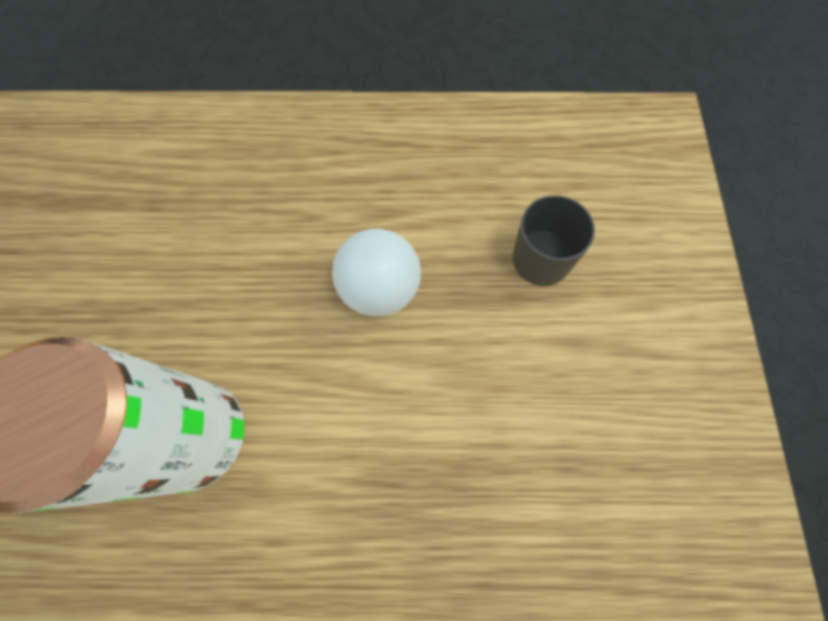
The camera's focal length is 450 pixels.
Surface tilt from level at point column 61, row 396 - 0°
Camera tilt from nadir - 19°
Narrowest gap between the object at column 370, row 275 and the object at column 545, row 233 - 3in
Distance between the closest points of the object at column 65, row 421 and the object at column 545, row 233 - 8in
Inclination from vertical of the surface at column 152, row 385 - 0°
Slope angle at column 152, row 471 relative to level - 90°
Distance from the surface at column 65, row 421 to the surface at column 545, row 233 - 11in
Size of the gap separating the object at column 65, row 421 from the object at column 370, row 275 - 4in
